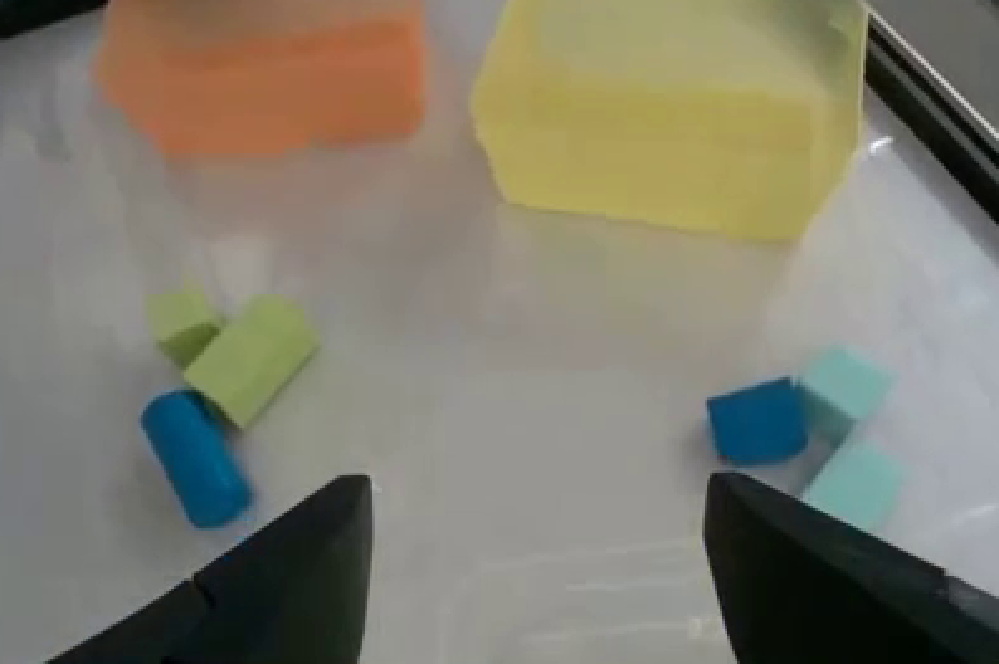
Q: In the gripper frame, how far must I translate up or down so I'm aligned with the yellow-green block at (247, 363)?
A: Down: 7.5 cm
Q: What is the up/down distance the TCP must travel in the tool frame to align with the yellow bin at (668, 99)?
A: Up: 4.2 cm
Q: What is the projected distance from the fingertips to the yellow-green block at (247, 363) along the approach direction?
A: 27.5 cm
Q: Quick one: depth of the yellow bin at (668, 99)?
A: 47.9 cm
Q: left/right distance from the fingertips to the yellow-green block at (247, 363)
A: Left: 12.3 cm
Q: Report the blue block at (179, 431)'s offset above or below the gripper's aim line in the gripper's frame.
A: Down: 9.9 cm
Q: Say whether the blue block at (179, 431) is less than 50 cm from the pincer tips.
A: Yep
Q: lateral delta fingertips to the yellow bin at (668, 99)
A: Right: 9.8 cm
